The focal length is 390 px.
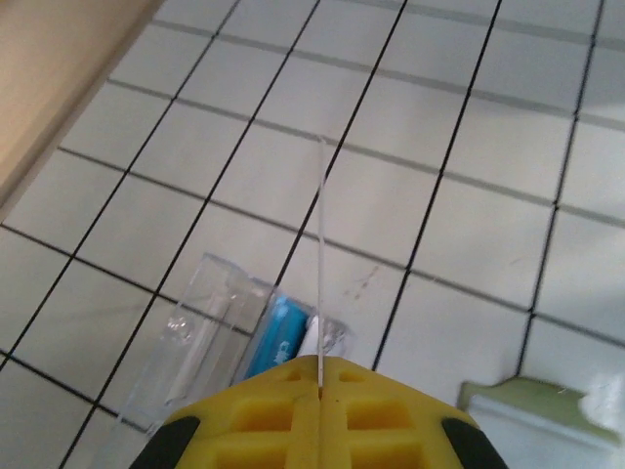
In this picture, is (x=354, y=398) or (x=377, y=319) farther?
(x=377, y=319)

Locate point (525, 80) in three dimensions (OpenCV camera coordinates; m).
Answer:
(0.216, -0.156, 0.383)

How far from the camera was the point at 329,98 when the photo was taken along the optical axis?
0.40 m

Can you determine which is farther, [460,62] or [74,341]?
[460,62]

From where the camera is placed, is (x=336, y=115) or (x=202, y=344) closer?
(x=202, y=344)

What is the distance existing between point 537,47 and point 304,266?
0.33 metres

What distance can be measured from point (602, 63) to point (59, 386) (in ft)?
1.93

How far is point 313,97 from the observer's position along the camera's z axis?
1.336ft

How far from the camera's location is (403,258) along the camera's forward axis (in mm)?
330

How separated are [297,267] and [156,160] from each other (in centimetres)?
19.3

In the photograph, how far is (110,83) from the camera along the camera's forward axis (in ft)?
1.48

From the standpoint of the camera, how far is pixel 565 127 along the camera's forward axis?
1.176ft

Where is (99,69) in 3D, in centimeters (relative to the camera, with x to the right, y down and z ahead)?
(-25.6, -20.2, 46.3)

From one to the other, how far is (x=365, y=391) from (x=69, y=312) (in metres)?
0.36

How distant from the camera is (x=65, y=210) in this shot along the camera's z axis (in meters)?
0.39

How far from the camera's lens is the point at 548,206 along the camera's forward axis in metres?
0.33

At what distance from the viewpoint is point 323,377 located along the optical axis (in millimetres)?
78

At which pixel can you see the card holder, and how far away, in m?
(537, 401), 0.276 m
